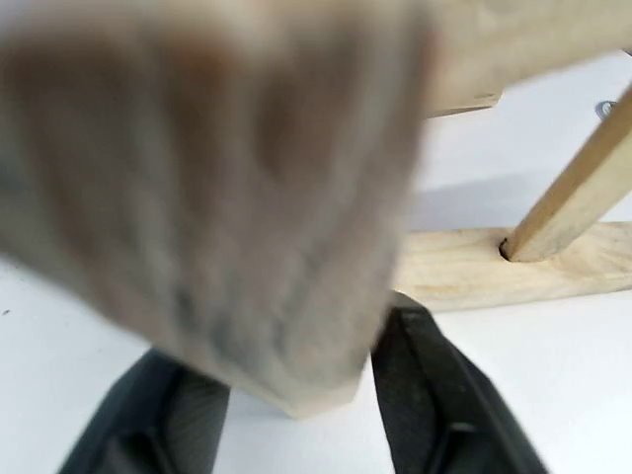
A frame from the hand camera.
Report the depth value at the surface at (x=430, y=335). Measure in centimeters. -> 6.8
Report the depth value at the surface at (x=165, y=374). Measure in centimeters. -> 6.3
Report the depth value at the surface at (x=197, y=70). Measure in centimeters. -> 5.7
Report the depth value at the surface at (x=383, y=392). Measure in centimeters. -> 7.5
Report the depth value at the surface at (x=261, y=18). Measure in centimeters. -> 5.8
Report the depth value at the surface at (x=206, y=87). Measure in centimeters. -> 5.8
